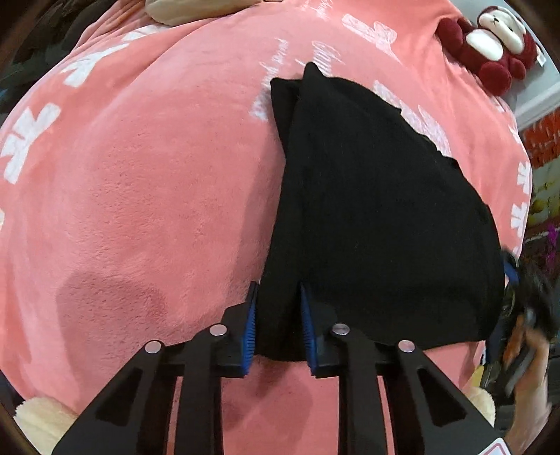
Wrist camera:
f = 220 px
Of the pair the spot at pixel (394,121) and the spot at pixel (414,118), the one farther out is the spot at pixel (414,118).
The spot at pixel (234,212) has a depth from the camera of 13.7 centimeters.
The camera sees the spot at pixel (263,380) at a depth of 12.0 centimeters.
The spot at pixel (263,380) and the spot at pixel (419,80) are 83.6 centimeters apart.
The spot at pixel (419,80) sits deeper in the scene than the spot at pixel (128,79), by 30.2 centimeters.
